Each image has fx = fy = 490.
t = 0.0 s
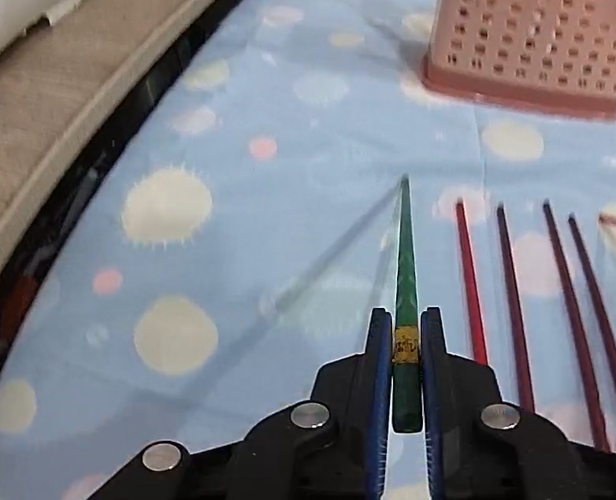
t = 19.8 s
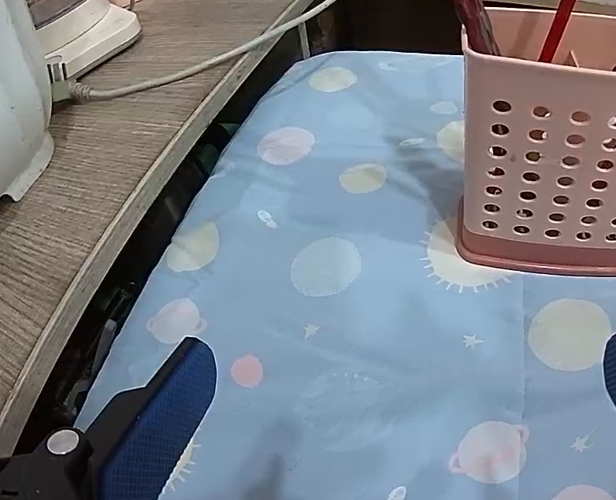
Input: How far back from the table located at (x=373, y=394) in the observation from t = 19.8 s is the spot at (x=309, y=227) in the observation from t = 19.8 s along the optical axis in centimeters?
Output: The spot at (x=309, y=227) in the observation from t = 19.8 s sits deeper in the scene than the table located at (x=373, y=394) in the observation from t = 19.8 s, by 8.3 cm.
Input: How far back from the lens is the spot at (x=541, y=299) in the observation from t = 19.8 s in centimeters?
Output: Judging by eye, the spot at (x=541, y=299) in the observation from t = 19.8 s is 26.5 cm from the camera.
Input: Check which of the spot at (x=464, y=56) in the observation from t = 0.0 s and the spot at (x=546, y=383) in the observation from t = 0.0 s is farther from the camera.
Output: Checking the spot at (x=464, y=56) in the observation from t = 0.0 s against the spot at (x=546, y=383) in the observation from t = 0.0 s, the farther from the camera turns out to be the spot at (x=464, y=56) in the observation from t = 0.0 s.
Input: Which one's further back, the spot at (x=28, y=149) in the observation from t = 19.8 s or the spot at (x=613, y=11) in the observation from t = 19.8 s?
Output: Of the spot at (x=28, y=149) in the observation from t = 19.8 s and the spot at (x=613, y=11) in the observation from t = 19.8 s, the one with the larger depth is the spot at (x=613, y=11) in the observation from t = 19.8 s.
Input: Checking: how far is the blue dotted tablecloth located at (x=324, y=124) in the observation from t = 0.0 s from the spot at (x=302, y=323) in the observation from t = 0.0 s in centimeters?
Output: The blue dotted tablecloth located at (x=324, y=124) in the observation from t = 0.0 s and the spot at (x=302, y=323) in the observation from t = 0.0 s sit about 16.0 cm from each other.
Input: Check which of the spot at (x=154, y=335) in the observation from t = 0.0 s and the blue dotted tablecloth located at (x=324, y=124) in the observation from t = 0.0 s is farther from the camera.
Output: Between the blue dotted tablecloth located at (x=324, y=124) in the observation from t = 0.0 s and the spot at (x=154, y=335) in the observation from t = 0.0 s, the one that lies farther from the camera is the blue dotted tablecloth located at (x=324, y=124) in the observation from t = 0.0 s.
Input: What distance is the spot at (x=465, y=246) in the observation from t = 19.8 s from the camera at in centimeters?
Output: The spot at (x=465, y=246) in the observation from t = 19.8 s has a depth from the camera of 29.5 cm.
